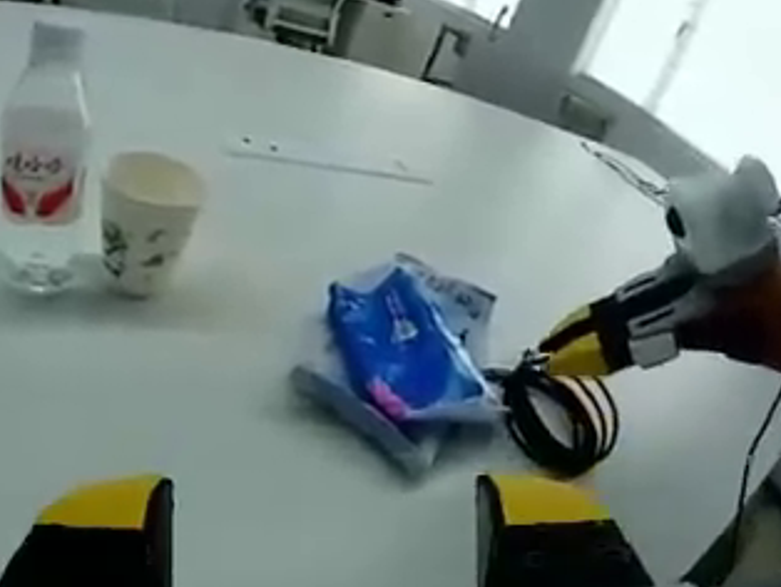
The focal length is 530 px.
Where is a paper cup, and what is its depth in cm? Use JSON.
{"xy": [130, 232], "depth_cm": 31.2}
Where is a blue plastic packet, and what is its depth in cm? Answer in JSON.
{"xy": [406, 361], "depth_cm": 34.9}
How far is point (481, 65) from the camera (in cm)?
331.4
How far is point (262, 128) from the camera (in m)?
0.67
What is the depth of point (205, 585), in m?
0.20
